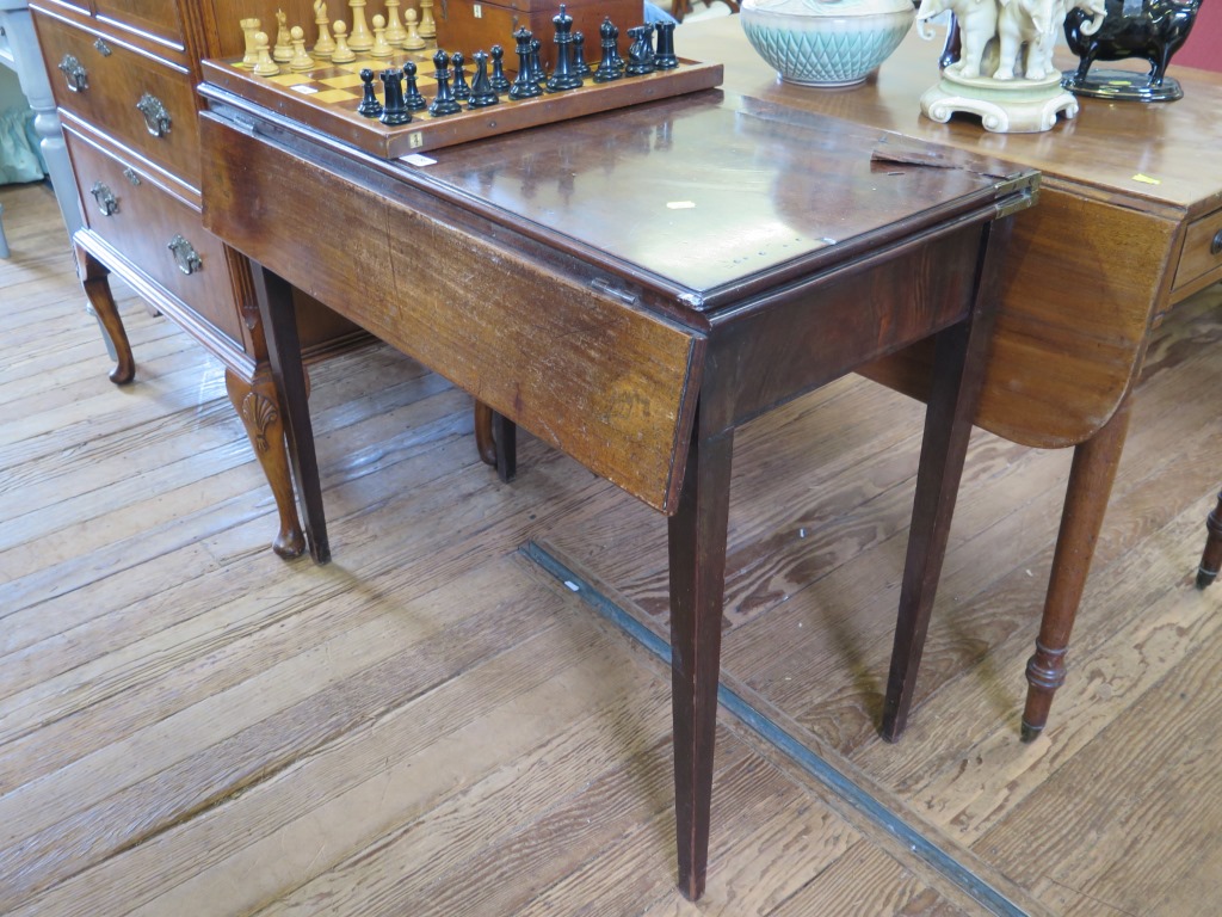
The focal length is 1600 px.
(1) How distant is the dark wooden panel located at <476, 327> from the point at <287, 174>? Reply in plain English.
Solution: The point at <287, 174> and the dark wooden panel located at <476, 327> sit about 0.39 m from each other.
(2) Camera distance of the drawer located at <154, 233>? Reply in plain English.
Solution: In this image, the depth of the drawer located at <154, 233> is roughly 2.43 m.
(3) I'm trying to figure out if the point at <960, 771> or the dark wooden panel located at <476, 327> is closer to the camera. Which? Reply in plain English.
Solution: The point at <960, 771> and the dark wooden panel located at <476, 327> differ in depth, and the closer of them is the dark wooden panel located at <476, 327>.
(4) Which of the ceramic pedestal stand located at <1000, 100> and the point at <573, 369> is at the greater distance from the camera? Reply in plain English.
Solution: Of the pair the ceramic pedestal stand located at <1000, 100> and the point at <573, 369>, the one farther out is the ceramic pedestal stand located at <1000, 100>.
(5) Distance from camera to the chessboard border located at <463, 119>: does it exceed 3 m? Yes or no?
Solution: No
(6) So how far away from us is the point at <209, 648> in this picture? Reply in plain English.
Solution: The camera depth at the point at <209, 648> is 2.28 m.
